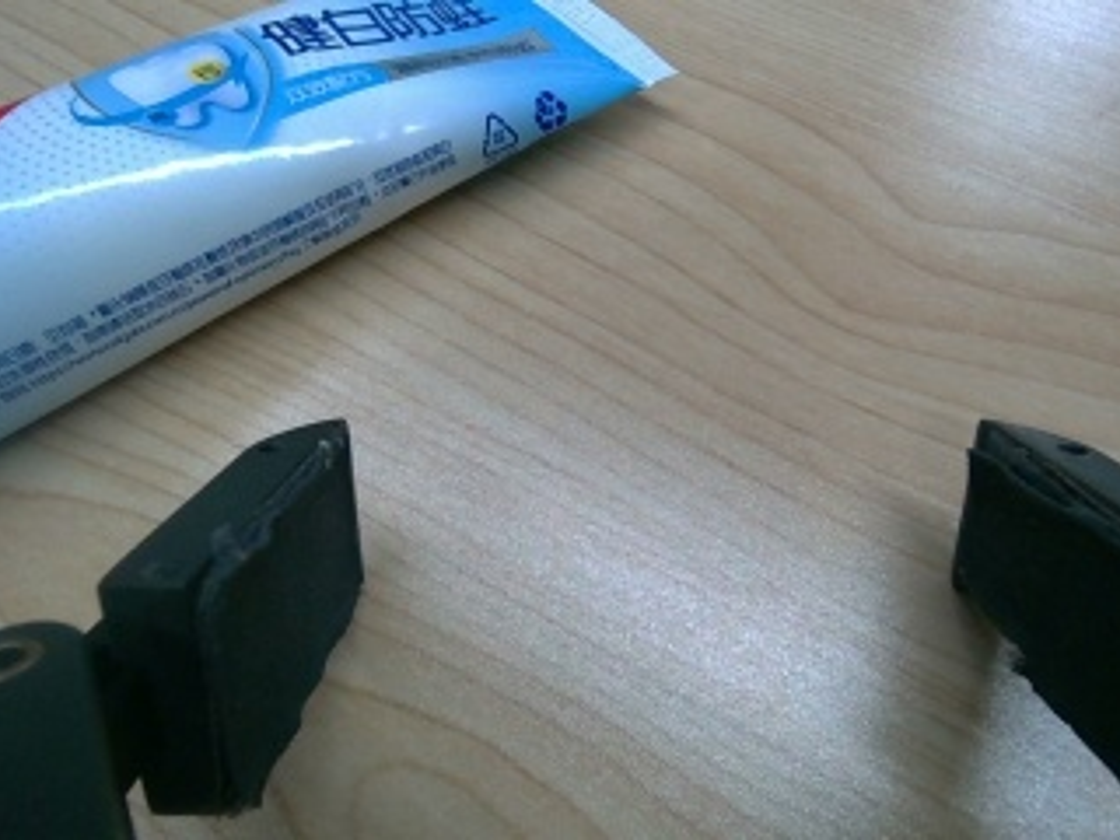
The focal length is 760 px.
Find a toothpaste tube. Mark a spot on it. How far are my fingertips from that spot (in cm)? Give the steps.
Where the fingertips would meet: pixel (650, 463), depth ≈ 11.2 cm
Toothpaste tube: pixel (82, 218), depth ≈ 9.9 cm
Forward = object depth - fingertip depth = 9.9 - 11.2 = -1.3 cm
Right of the fingertips ≈ -7.5 cm
Down from the fingertips ≈ -3.3 cm
Straight-line distance = √(forward² + right² + down²) = √((-1.3)² + (-7.5)² + (-3.3)²) = 8.3 cm
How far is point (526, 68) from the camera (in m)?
0.132
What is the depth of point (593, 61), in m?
0.137
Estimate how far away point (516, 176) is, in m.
0.139
